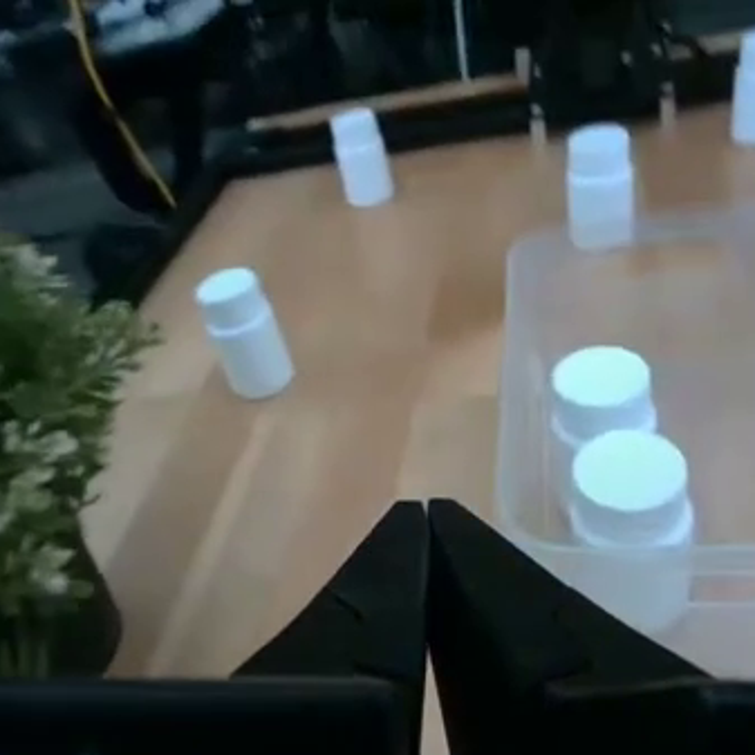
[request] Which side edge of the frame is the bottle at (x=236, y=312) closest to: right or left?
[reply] left
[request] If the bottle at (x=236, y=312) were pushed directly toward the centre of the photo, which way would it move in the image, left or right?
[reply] right
